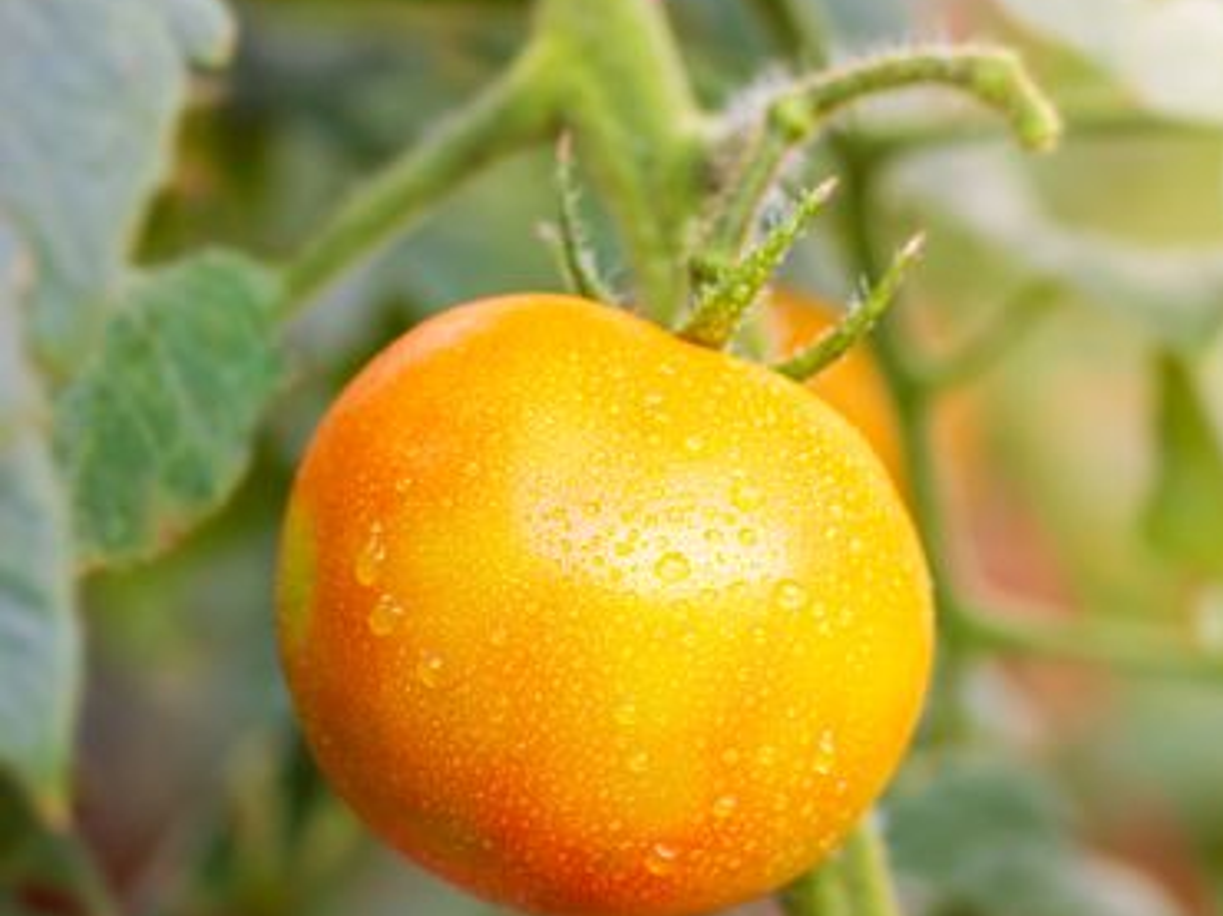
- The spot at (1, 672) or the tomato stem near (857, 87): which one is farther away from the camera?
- The tomato stem near (857, 87).
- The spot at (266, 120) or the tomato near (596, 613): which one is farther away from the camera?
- The spot at (266, 120).
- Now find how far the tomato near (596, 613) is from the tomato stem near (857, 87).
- 3 inches.
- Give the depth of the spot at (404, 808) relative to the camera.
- 13 inches.
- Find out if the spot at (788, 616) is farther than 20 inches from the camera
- No.
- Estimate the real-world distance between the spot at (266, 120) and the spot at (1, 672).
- 9 inches.
